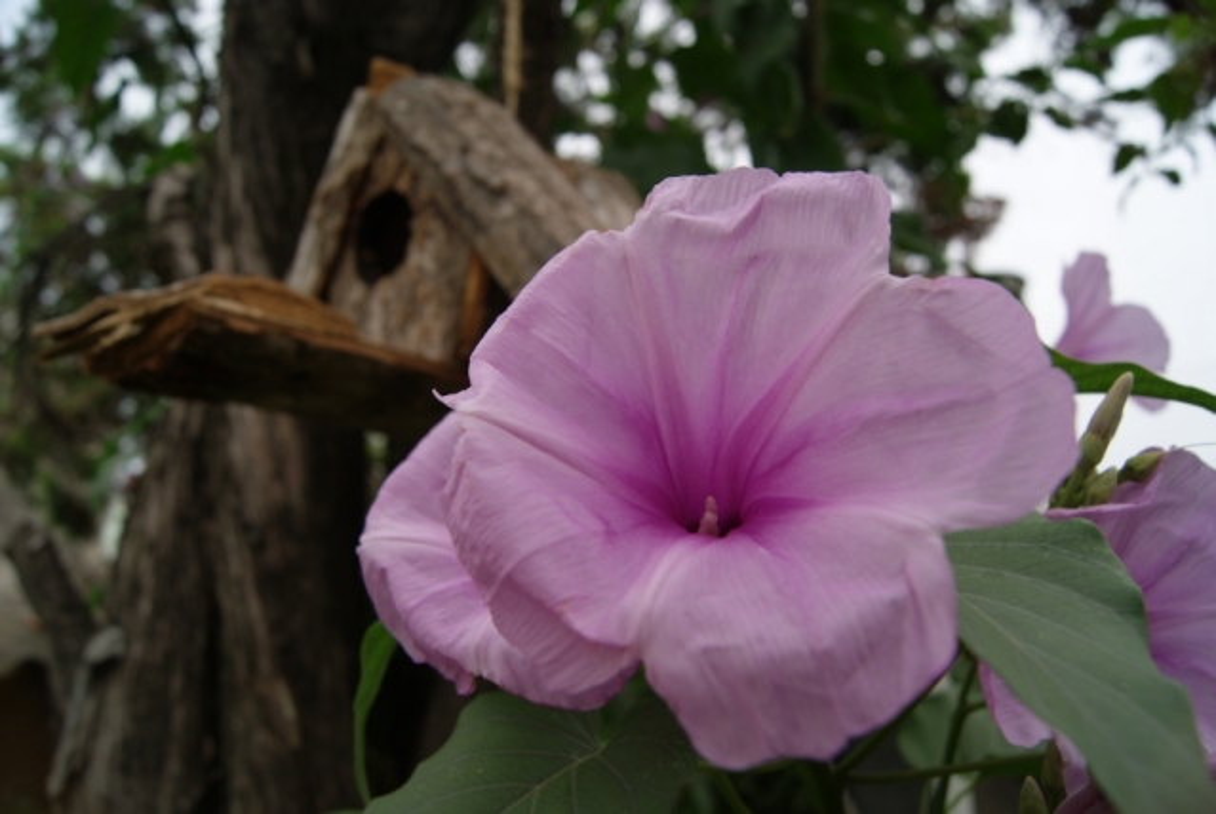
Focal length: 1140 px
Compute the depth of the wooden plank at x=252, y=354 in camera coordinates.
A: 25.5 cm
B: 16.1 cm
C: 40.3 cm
C
